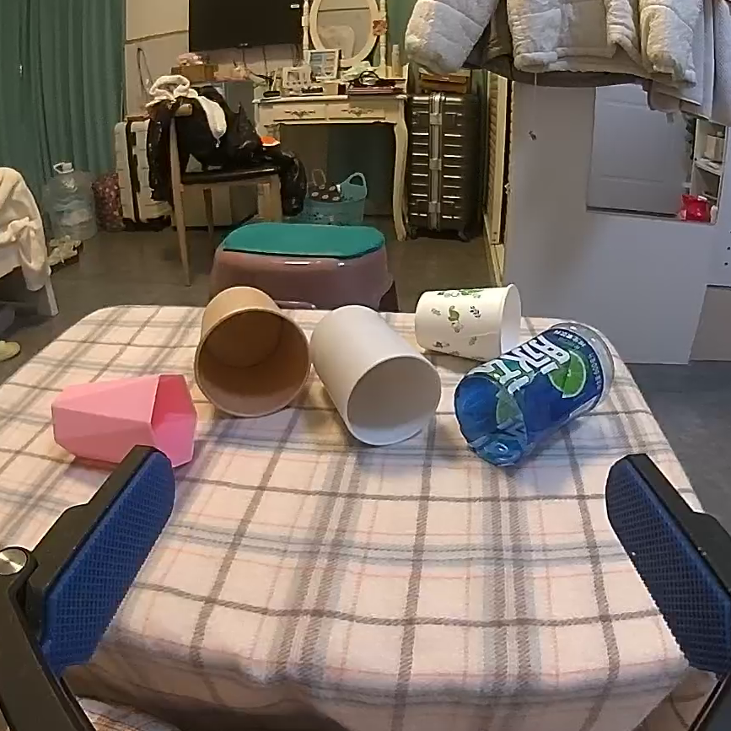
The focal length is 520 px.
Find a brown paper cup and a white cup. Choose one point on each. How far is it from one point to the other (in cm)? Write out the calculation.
Brown paper cup: pixel (249, 354), depth ≈ 44.9 cm
White cup: pixel (381, 384), depth ≈ 35.9 cm
Gap in the image plane ≈ 12.0 cm
Depth gap = 44.9 - 35.9 = 9.0 cm
Total distance = sqrt(gap in the image plane^2 + depth gap^2) = sqrt(12.0^2 + 9.0^2) = 15.0 cm
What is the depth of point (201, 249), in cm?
237.6
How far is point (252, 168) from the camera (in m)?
1.889
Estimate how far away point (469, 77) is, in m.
2.272
